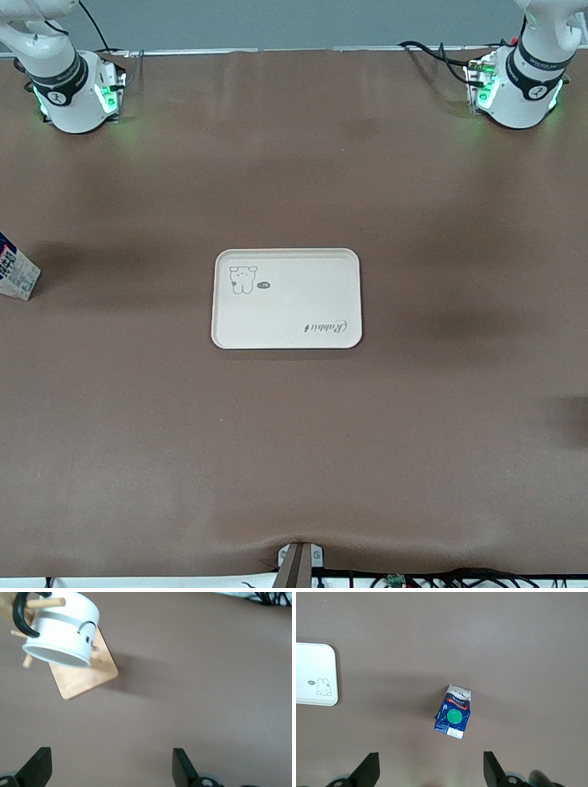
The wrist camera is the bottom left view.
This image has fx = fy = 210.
you're the gripper. is the cup at (62, 625) less than 40 centimetres from your fingertips? Answer yes or no.

yes

